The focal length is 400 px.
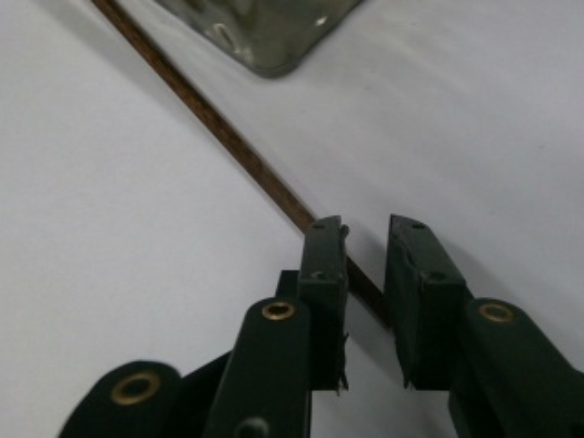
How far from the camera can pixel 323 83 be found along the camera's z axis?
137 millimetres

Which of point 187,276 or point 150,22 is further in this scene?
point 150,22

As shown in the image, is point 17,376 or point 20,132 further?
point 20,132

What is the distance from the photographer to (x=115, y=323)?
11.7 cm

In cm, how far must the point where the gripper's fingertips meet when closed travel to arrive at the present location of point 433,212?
2.7

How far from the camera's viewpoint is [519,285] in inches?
4.22

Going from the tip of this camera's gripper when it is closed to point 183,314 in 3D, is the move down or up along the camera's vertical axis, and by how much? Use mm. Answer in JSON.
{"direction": "down", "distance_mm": 21}

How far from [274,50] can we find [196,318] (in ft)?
0.29

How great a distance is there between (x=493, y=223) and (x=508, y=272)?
0.01 meters

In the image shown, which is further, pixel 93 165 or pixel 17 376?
pixel 93 165

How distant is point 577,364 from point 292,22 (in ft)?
0.42

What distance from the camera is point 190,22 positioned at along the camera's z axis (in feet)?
0.48

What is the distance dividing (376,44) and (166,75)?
0.248 ft

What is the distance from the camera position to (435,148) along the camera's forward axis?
12.4 cm

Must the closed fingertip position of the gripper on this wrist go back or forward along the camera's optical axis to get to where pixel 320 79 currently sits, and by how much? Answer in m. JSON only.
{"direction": "forward", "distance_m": 0.026}

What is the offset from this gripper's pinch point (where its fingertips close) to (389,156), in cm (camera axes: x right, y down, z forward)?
(1.3, -2.7, 1.4)

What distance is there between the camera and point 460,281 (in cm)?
6.8

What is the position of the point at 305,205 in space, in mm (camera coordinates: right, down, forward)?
(5, -4, 123)

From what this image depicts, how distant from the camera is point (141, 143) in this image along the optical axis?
0.14m

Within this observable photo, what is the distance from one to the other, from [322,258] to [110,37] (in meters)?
0.13

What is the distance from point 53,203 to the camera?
0.428ft

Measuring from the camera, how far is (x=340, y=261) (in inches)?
3.02

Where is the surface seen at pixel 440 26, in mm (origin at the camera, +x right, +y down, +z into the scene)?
(54, -69, 138)

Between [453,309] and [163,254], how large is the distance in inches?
3.43

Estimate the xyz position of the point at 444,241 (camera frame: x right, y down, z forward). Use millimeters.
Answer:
(45, 7, 114)
